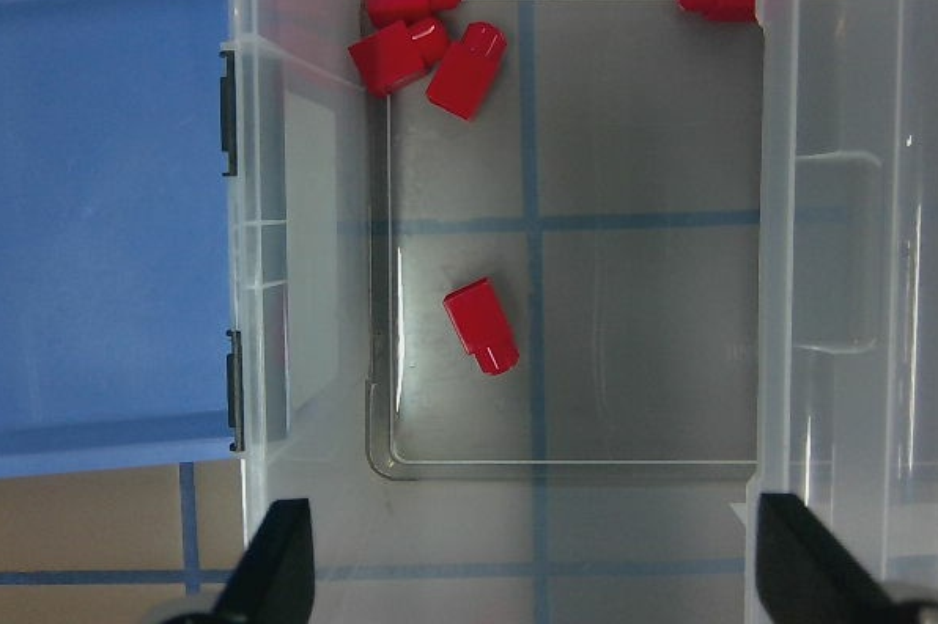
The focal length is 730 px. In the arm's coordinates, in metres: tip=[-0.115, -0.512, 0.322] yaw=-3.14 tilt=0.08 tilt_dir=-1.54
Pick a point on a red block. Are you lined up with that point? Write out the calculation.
Red block: at (485, 332)
Where the gripper would land: (499, 330)
Offset right in the image: about -0.009 m
Offset up in the image: about -0.001 m
Image right, in the arm's axes = (cos(yaw), sin(yaw)) = (cos(-3.14), sin(-3.14)) = (-1.000, -0.002)
Image up, in the arm's axes = (-sin(yaw), cos(yaw)) = (0.002, -1.000)
Move = offset right * image right + offset up * image up = -0.009 * (-1.000, -0.002) + (-0.001) * (0.002, -1.000) = (0.009, 0.001) m
Target = tip + move = (-0.115, -0.512) + (0.009, 0.001) = (-0.106, -0.511) m
Distance to move = sqrt(0.009^2 + 0.001^2) = 0.009 m
Lined up (within 0.02 m)? 0.009 < 0.02, so yes
